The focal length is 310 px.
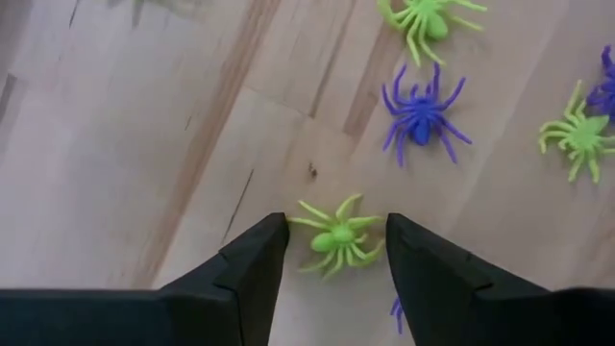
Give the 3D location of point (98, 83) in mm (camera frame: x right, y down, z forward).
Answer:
(-67, -29, 98)

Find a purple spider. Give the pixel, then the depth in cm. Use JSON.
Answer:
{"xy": [421, 113], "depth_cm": 10.3}

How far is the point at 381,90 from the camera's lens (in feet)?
0.336

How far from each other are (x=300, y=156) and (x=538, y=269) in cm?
9.6

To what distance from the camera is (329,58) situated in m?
0.100

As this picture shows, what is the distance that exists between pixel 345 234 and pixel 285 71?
5.8 centimetres

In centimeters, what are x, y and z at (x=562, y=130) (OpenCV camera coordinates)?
(8.8, -1.6, 10.7)

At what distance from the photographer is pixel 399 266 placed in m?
0.093

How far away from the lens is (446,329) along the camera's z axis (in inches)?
2.72

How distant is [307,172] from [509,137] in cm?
7.1

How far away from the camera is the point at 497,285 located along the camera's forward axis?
6.1 cm

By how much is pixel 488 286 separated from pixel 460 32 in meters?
0.081

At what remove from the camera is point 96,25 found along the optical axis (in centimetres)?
9.6

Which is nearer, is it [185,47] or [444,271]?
[444,271]

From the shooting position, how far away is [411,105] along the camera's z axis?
0.338 feet

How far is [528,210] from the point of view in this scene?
11.0 cm

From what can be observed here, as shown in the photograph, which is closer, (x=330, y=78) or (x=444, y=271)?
(x=444, y=271)
